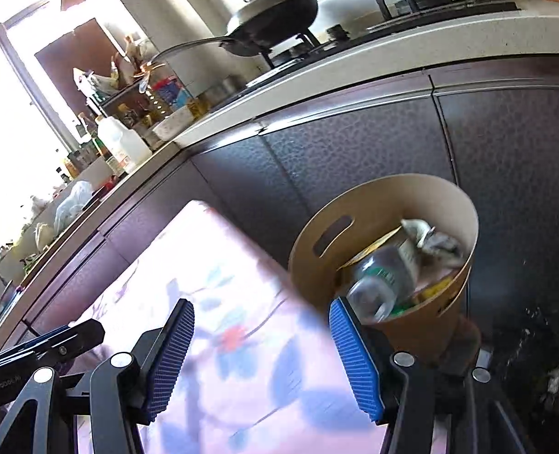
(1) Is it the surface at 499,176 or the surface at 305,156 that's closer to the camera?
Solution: the surface at 499,176
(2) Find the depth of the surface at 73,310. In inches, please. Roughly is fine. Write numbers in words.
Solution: twenty-six inches
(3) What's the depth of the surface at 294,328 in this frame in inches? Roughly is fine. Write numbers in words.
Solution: eight inches
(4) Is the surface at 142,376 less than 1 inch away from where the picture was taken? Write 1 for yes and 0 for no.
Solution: 0
